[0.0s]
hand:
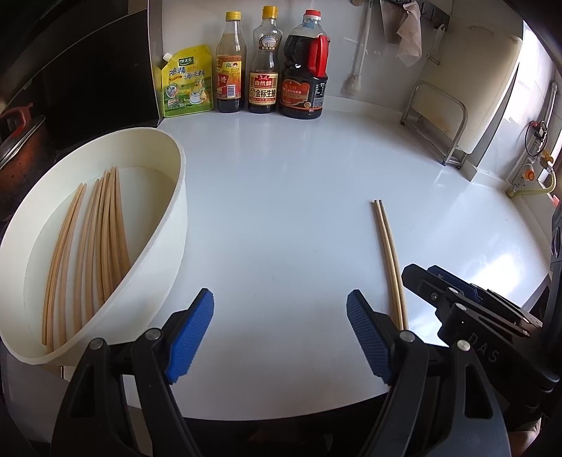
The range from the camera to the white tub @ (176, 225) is 0.141 meters.
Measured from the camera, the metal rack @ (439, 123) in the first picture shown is 0.376 meters away.
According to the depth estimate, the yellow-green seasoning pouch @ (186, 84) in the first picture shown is 0.375 meters from the camera.
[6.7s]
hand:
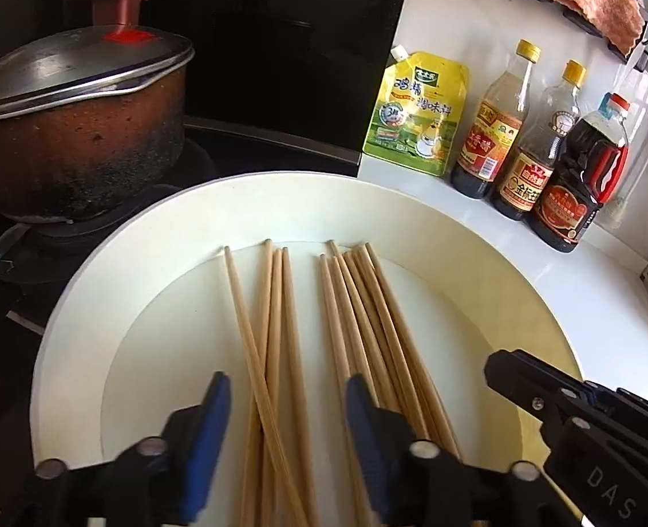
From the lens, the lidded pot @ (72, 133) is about 0.151 meters away.
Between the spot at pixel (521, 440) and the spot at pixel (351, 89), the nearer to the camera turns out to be the spot at pixel (521, 440).
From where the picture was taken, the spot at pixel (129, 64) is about 0.155 meters away.
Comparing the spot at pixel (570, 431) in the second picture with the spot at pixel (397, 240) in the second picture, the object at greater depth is the spot at pixel (397, 240) in the second picture.
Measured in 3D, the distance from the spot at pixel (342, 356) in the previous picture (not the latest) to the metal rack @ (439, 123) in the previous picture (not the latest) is 0.565 meters.
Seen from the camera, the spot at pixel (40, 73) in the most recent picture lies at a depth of 0.132 meters.
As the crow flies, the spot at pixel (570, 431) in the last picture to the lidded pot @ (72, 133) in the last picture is 0.262 meters.
